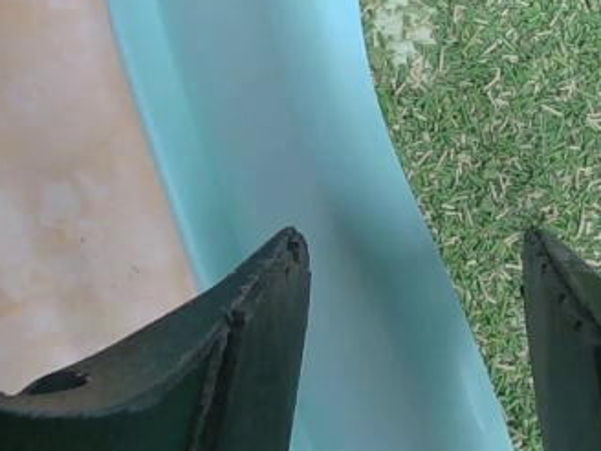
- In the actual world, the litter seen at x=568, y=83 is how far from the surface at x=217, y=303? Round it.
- 26 cm.
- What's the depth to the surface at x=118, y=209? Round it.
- 28 cm.
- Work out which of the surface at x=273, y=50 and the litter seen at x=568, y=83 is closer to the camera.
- The surface at x=273, y=50.
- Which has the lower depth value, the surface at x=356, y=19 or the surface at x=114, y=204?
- The surface at x=356, y=19.
